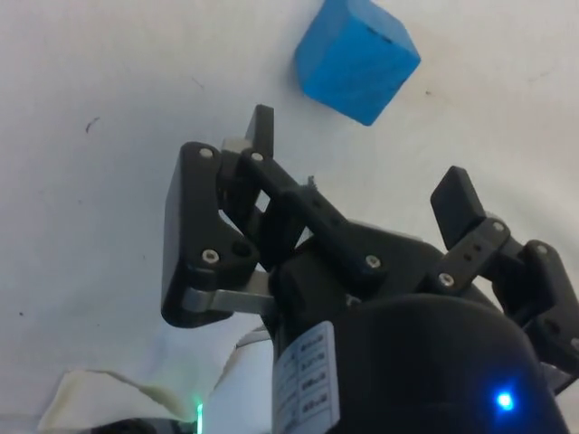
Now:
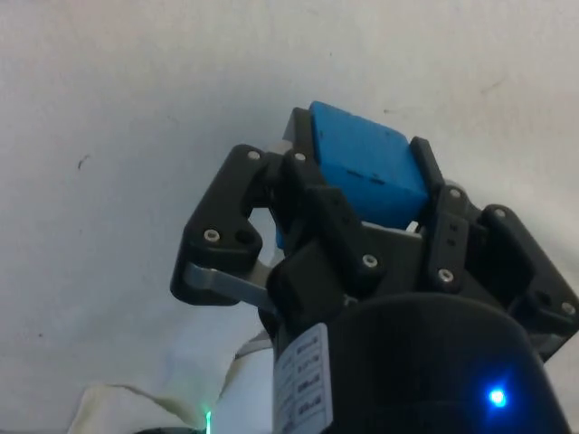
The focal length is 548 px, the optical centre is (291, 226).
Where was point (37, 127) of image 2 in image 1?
[44, 81]
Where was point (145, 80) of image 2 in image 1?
[173, 38]
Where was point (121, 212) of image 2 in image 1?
[128, 185]
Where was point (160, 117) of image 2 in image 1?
[185, 81]
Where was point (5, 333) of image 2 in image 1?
out of view
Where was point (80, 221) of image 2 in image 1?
[80, 191]
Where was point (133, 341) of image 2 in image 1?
[123, 325]
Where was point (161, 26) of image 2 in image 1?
out of view
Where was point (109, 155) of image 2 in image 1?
[121, 120]
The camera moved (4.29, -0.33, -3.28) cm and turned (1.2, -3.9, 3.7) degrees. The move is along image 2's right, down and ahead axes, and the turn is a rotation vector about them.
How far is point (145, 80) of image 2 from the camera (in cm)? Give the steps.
Match in image 1: (173, 38)
Lens distortion: small
With the camera's turn undone = (173, 38) rotated by (-1.2, 3.9, -3.7) degrees = (201, 60)
Shift in x = 201 - 145 = 56 px
Pixels from centre = 201 - 291 = -90 px
Depth = (focal length * move right - pixels from centre * move ahead) / shift = (548 * 4.29 - (-90) * (-3.28)) / 56 = (2350.92 - 295.2) / 56 = 2055.72 / 56 = 36.7 cm
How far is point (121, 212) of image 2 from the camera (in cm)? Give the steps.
Match in image 1: (128, 185)
Lens distortion: small
With the camera's turn undone = (128, 185) rotated by (-1.2, 3.9, -3.7) degrees = (166, 206)
Shift in x = 166 - 121 = 45 px
Pixels from centre = 166 - 291 = -125 px
Depth = (focal length * move right - pixels from centre * move ahead) / shift = (548 * 4.29 - (-125) * (-3.28)) / 45 = (2350.92 - 410) / 45 = 1940.92 / 45 = 43.1 cm
